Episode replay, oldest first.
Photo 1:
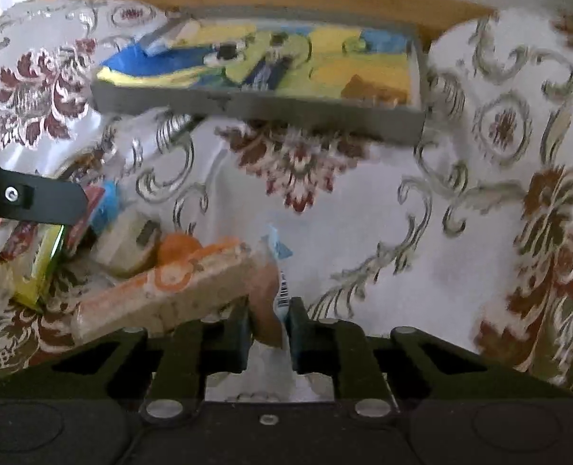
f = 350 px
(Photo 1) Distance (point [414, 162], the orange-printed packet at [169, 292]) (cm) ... 21.4
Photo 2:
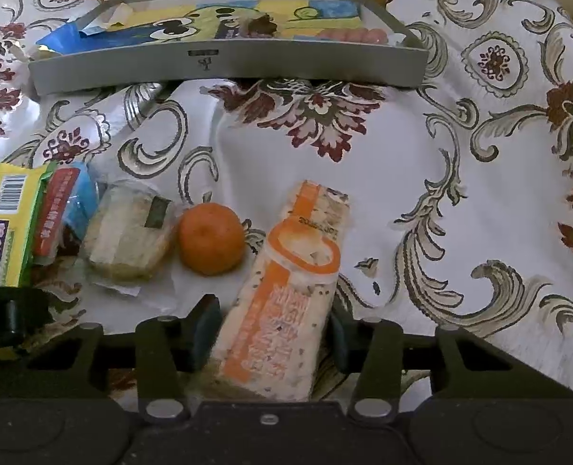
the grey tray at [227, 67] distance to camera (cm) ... 25.3
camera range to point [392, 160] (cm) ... 22.6
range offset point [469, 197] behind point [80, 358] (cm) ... 14.9
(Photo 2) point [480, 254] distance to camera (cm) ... 17.6
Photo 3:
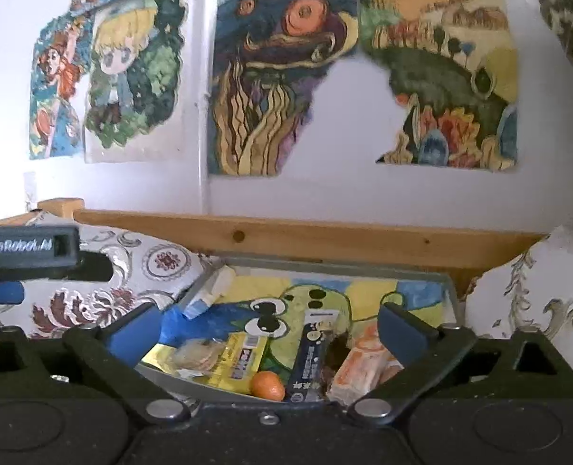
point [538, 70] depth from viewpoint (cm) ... 43.1
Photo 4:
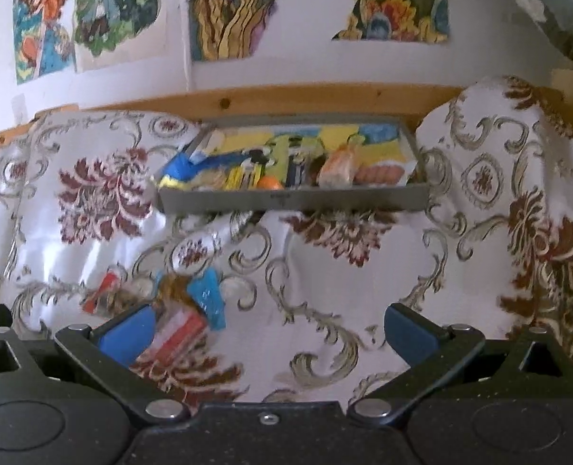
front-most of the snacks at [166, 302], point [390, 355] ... point [390, 355]
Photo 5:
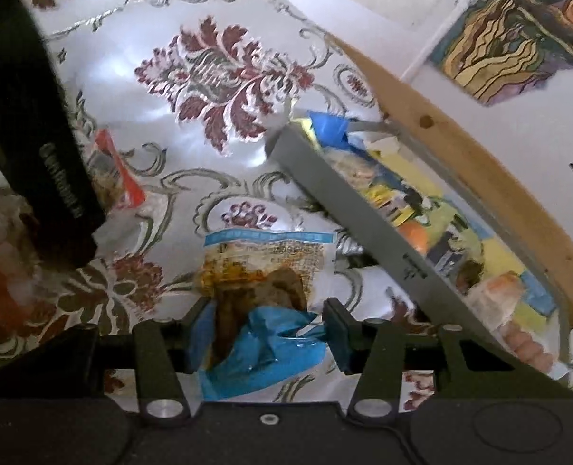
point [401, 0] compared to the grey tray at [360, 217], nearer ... grey tray at [360, 217]
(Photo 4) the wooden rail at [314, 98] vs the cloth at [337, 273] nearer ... cloth
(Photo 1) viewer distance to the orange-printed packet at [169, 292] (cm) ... 20.1
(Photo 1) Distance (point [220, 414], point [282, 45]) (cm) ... 47.0
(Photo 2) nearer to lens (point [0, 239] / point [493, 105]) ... point [0, 239]
